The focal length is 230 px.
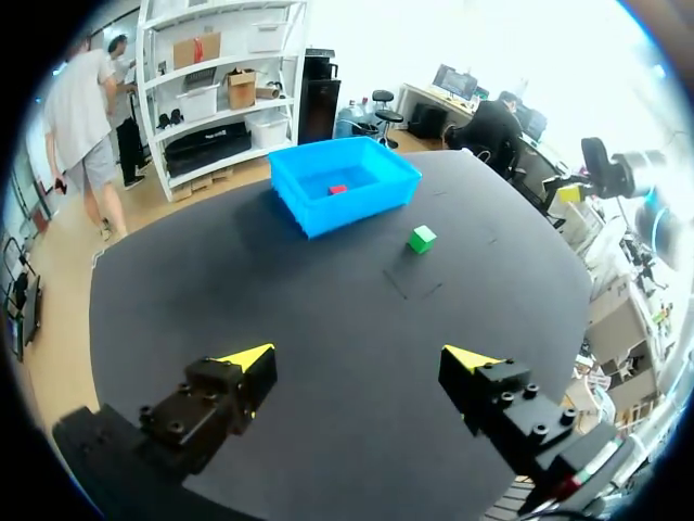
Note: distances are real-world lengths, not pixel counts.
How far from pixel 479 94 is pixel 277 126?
241.3cm

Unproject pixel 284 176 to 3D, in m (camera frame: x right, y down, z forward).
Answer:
(-0.107, -0.132, 0.307)

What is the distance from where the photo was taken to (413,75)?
193.8 cm

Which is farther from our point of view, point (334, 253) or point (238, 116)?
point (238, 116)

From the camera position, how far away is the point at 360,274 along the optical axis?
0.314 metres

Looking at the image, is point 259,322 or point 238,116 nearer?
point 259,322

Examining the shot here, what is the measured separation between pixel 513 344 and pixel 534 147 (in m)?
1.743

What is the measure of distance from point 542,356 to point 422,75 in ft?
9.989

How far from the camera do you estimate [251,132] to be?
1460 mm

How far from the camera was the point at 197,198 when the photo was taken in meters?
1.316

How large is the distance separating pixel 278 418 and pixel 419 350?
0.602 feet

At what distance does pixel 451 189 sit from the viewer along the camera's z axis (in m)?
0.512

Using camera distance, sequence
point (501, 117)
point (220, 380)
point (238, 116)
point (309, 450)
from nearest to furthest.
point (220, 380) → point (309, 450) → point (501, 117) → point (238, 116)

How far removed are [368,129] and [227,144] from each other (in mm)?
1264

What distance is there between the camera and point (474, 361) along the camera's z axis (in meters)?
0.073

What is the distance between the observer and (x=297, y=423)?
0.623ft

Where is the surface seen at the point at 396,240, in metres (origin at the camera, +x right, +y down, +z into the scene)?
(0.063, -0.041, 0.365)

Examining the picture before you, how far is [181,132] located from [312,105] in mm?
1132

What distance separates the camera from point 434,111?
7.270 feet

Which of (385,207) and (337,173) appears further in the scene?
(337,173)

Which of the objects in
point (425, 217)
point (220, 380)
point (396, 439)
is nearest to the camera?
point (220, 380)

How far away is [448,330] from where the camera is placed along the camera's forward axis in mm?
284

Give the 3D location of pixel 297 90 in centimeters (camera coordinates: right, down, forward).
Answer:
(-44.2, -129.7, 128.4)
